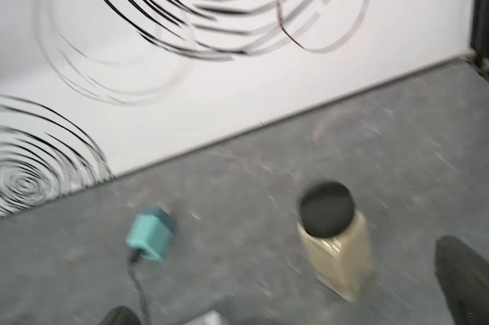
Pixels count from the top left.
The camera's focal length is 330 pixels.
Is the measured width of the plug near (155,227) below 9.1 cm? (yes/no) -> yes
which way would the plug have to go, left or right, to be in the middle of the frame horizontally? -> right
